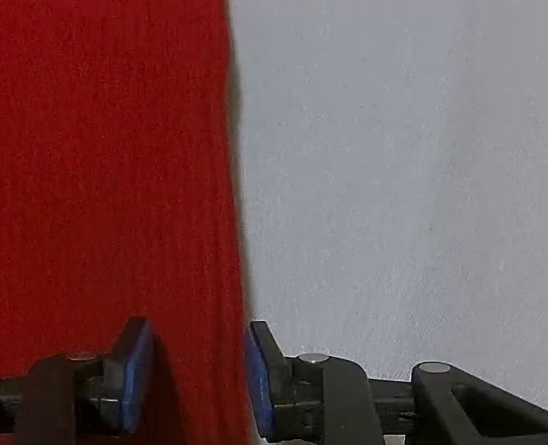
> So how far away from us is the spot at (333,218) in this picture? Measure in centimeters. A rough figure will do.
27
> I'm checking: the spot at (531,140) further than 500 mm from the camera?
No
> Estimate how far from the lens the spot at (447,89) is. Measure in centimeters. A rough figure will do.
32
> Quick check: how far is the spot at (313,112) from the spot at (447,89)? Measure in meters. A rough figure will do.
0.09
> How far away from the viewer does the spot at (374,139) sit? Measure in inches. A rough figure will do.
12
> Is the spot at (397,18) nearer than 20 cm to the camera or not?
No
